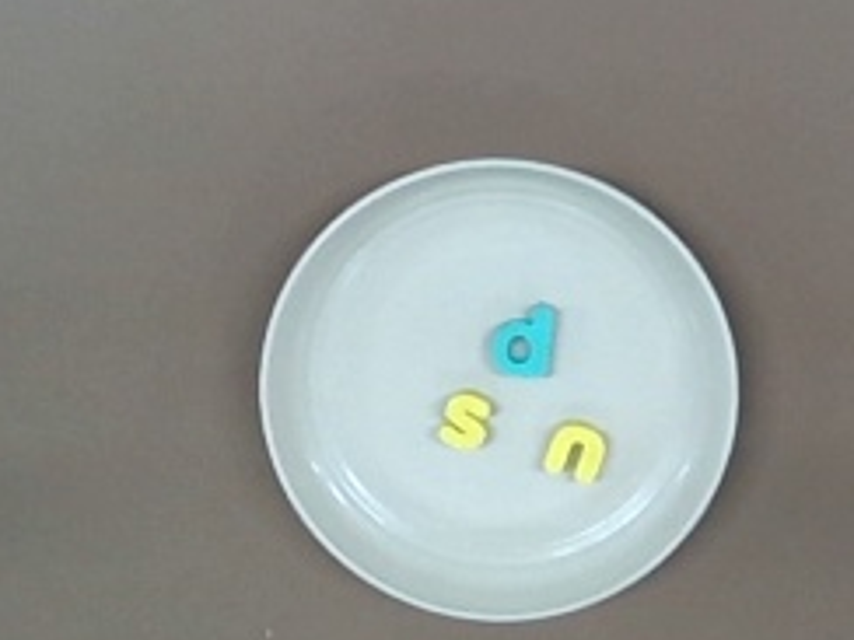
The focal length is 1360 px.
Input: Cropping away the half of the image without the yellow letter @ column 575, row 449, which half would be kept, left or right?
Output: Right
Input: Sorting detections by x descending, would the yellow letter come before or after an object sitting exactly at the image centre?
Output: Before
